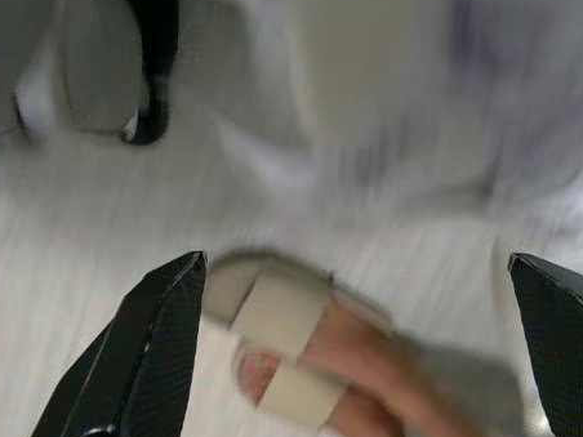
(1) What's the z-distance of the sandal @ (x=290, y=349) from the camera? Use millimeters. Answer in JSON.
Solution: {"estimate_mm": 588}
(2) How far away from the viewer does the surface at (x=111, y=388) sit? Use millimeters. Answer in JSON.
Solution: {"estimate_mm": 72}
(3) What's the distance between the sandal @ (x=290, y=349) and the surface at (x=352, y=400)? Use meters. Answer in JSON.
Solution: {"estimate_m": 0.099}
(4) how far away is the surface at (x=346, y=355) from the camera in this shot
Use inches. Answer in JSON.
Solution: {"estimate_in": 22.8}
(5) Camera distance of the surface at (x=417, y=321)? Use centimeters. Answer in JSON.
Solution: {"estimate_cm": 64.2}
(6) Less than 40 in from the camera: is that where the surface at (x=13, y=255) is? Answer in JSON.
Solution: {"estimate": true}
